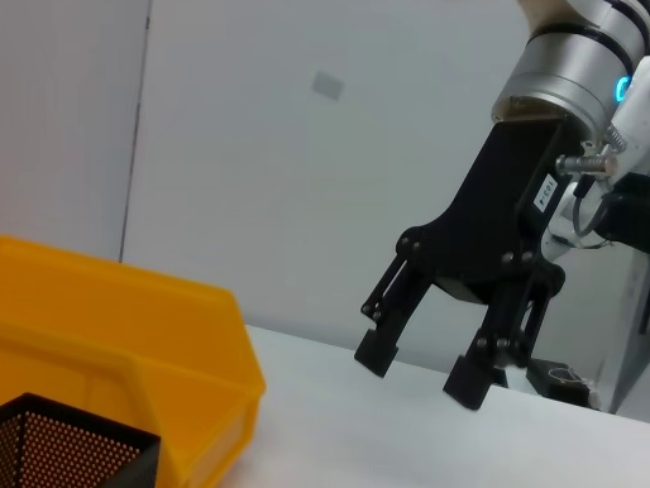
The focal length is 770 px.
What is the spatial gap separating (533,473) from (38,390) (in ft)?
1.245

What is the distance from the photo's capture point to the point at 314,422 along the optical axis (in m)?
0.619

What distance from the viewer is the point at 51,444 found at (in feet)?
1.140

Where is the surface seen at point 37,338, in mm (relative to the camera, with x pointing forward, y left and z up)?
(397, 149, -49)

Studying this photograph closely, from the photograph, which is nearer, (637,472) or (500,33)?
(637,472)

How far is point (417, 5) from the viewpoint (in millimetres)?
739

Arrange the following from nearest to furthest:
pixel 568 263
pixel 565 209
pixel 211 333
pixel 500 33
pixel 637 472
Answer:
pixel 211 333
pixel 637 472
pixel 500 33
pixel 565 209
pixel 568 263

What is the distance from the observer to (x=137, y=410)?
0.391 m

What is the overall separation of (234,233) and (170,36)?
0.703 ft

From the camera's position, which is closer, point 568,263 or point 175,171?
point 175,171

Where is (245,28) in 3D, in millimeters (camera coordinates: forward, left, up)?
(771, 80, 217)

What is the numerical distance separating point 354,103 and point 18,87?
316mm

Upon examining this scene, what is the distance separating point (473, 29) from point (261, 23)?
0.208 m

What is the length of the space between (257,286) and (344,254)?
0.101 metres

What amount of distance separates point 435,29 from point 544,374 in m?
1.571

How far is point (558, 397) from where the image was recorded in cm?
207.8

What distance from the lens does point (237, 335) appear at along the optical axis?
512mm

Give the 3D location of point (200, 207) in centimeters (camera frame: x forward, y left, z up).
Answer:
(81.4, 13.3, 3.8)

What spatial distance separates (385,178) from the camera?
0.776 m

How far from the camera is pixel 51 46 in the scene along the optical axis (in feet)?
2.111

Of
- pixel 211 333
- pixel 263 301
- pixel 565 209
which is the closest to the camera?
pixel 211 333

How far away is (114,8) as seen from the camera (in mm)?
727

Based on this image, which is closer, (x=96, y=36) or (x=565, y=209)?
(x=96, y=36)
